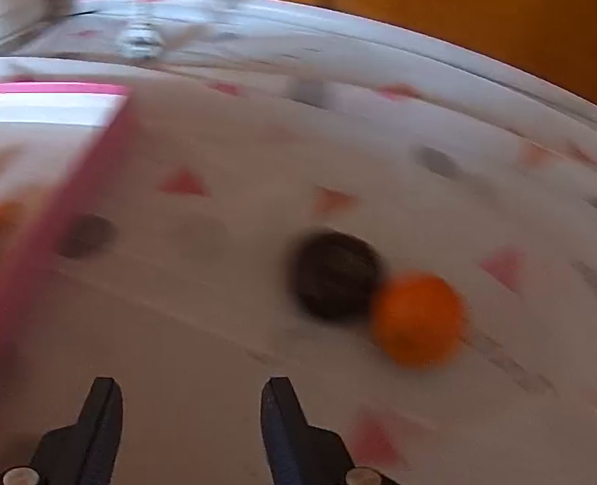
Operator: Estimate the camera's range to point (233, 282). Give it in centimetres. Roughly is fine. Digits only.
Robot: 21
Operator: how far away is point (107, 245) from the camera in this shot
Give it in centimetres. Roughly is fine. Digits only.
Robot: 21
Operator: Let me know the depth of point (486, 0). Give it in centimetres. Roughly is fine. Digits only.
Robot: 35
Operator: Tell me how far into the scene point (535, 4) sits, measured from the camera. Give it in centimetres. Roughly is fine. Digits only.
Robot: 34
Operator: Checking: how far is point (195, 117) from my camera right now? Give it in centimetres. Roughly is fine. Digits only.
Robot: 29
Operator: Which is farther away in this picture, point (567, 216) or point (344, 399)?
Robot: point (567, 216)
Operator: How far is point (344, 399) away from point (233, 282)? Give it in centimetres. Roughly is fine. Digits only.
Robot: 7
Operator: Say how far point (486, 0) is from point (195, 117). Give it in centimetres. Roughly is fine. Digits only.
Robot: 28
